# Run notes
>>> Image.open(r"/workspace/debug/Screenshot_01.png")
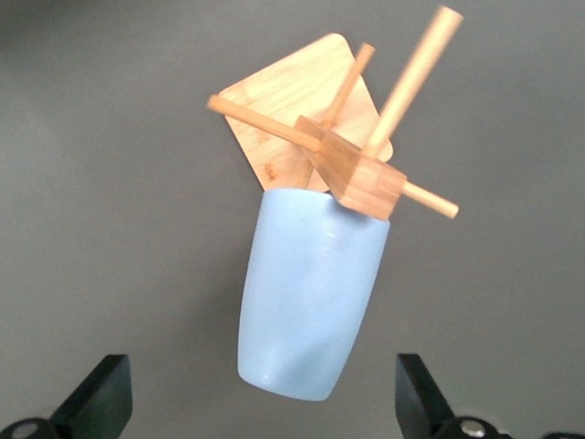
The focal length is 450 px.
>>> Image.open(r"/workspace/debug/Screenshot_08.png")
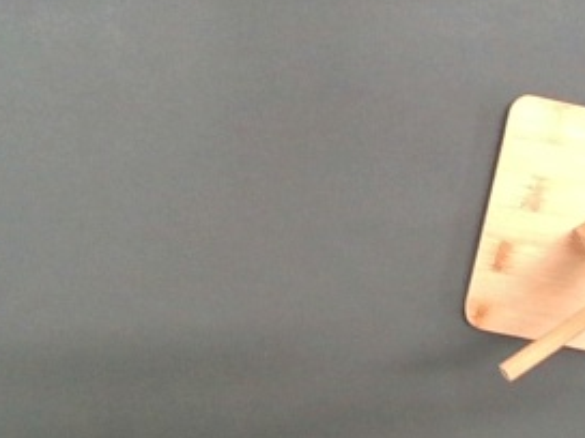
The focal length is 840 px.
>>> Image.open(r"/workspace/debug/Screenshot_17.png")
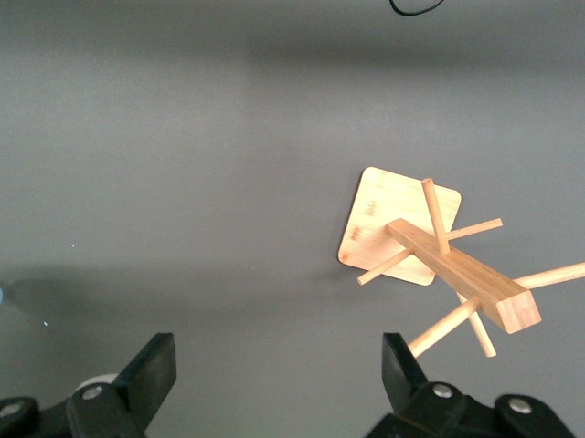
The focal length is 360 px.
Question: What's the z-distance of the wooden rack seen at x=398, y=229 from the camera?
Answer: 51.1 centimeters

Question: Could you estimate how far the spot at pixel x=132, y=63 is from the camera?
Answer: 55.2 centimeters

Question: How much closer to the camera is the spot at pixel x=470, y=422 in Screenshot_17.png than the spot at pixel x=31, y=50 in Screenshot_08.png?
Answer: 49.2 centimeters

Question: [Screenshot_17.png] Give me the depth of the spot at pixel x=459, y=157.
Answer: 56.0 centimeters

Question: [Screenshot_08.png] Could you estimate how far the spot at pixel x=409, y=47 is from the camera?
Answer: 55.4 centimeters

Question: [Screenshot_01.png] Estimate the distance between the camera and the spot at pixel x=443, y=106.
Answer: 55.1 centimeters

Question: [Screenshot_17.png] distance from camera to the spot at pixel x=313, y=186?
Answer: 57.2 centimeters

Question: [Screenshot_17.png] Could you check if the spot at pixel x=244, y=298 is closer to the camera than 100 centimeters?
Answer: yep

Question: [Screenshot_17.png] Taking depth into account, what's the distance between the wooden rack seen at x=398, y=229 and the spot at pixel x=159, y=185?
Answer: 38.3 centimeters

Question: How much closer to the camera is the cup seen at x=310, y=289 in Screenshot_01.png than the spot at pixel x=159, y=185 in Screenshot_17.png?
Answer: 33.1 centimeters

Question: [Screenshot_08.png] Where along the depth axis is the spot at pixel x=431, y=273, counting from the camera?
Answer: 57.2 centimeters

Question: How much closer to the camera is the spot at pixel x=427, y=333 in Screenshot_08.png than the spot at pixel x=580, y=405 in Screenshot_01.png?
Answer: 10.9 centimeters

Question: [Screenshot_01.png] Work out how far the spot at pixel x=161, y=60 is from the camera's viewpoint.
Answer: 51.2 centimeters

